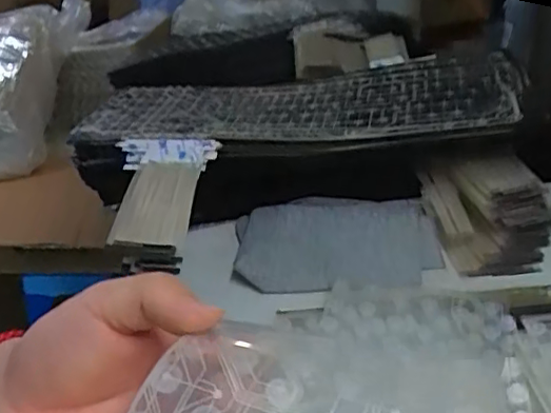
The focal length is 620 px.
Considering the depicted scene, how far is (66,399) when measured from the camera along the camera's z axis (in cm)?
25.7

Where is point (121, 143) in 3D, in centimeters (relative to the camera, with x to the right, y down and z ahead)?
(-12.6, -5.1, 50.7)

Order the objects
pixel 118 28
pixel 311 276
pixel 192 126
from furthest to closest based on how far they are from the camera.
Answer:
pixel 118 28 → pixel 192 126 → pixel 311 276

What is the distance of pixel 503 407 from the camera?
0.33 meters

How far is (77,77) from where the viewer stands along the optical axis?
46.43 inches

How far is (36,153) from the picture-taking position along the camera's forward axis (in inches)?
36.98

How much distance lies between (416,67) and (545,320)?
287 millimetres

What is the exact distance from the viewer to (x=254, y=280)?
1.534 feet

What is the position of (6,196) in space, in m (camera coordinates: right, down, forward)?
(-0.422, -0.016, 0.978)

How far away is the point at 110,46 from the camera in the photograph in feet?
3.59

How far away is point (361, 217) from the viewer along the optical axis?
1.754 ft

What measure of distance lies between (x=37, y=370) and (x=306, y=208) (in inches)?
12.46

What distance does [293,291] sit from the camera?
1.523 ft

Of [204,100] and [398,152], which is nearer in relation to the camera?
[398,152]

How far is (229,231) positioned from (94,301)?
0.28 meters

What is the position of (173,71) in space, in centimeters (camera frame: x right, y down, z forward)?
(-15.2, -20.1, 92.3)

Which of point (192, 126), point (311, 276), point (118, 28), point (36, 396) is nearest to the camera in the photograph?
point (36, 396)

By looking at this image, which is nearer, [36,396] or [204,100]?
[36,396]

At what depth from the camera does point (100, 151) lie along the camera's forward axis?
51.8cm

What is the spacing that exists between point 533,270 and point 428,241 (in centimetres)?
8.2

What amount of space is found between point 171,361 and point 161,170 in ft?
0.90

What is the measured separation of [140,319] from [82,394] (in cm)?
4.1

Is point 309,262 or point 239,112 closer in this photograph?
point 309,262
